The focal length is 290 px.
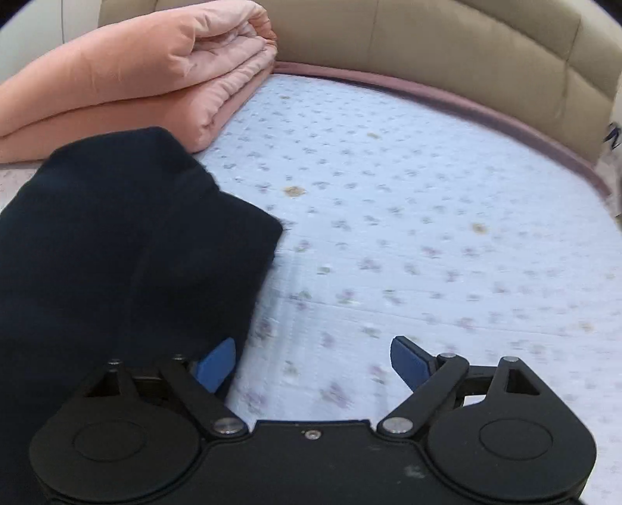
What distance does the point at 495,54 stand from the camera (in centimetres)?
42.9

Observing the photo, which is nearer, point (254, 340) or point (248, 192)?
point (254, 340)

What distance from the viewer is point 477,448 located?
0.141 feet

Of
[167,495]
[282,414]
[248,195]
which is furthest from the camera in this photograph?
[248,195]

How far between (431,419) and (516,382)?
39 mm

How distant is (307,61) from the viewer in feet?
2.04

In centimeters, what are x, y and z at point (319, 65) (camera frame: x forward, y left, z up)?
(62.4, -1.5, 53.3)

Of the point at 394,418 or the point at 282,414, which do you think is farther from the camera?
the point at 282,414

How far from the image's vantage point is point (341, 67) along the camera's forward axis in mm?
614

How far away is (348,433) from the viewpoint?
2.10 inches

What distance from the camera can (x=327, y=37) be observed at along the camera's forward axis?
55.8 centimetres

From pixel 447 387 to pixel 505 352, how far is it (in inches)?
7.93

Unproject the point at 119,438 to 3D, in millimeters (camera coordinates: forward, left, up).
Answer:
(43, 41, -36)

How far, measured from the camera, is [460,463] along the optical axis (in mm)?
40

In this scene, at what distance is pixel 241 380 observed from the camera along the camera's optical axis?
0.19 m

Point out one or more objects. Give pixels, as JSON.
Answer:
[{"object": "folded orange quilt", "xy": [136, 78]}, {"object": "beige padded headboard", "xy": [428, 47]}]

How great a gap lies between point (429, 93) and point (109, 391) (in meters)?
0.74

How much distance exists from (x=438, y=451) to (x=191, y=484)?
0.151ft
